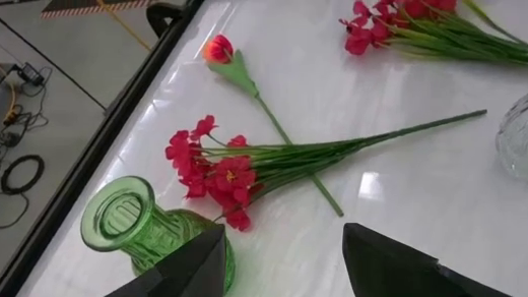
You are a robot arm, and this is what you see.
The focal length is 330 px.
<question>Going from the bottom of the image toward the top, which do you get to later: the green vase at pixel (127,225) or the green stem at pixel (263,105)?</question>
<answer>The green stem.</answer>
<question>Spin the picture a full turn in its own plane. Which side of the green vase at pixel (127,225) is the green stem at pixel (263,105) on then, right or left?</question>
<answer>Right.</answer>
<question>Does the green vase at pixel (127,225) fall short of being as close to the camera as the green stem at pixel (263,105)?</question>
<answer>No.</answer>
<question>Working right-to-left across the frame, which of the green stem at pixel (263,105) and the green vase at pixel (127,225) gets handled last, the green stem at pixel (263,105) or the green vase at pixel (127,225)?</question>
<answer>The green vase.</answer>
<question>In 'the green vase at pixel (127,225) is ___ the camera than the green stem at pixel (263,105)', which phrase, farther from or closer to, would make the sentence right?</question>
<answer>Closer to.</answer>
